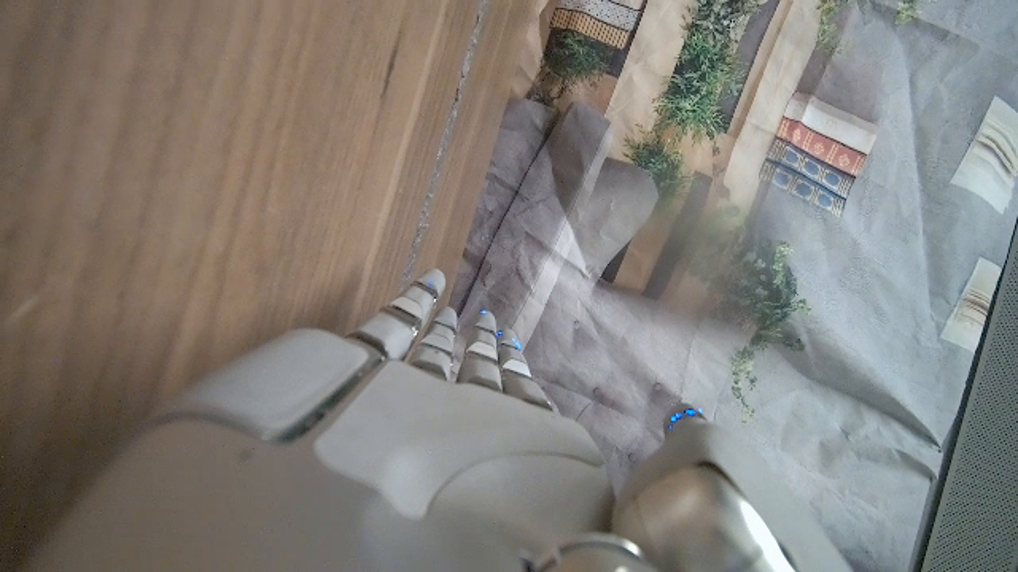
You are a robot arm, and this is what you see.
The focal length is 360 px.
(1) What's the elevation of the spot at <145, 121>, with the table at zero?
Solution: Approx. 0.0 inches.
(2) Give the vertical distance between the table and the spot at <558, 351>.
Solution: Approx. 7.0 inches.
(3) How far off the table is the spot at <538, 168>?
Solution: Approx. 2.9 inches.
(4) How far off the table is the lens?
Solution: Approx. 3.3 inches.
